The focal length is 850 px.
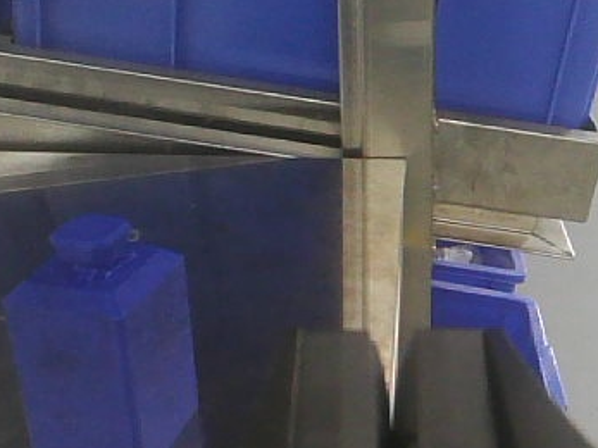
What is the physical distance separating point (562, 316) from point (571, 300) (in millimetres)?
65

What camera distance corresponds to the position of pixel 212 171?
552mm

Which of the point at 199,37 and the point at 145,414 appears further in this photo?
the point at 199,37

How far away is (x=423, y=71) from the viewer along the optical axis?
1.771 feet

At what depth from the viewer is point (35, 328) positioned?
30.4 cm

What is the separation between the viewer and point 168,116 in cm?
61.5

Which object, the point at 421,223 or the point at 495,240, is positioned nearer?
the point at 421,223

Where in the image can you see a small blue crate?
[498,307]

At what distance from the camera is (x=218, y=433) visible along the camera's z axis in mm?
323

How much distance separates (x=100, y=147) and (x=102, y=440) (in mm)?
324

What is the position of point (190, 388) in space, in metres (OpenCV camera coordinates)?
(-0.040, 0.062, 0.334)

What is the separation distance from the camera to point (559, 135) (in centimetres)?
59.6

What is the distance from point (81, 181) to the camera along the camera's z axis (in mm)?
551

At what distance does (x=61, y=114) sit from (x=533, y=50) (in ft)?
1.10

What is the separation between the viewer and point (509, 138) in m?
0.59

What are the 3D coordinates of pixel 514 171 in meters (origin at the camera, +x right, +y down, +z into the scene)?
(0.158, -0.038, 0.608)

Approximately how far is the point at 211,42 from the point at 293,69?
0.209 ft

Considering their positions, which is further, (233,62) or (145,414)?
(233,62)
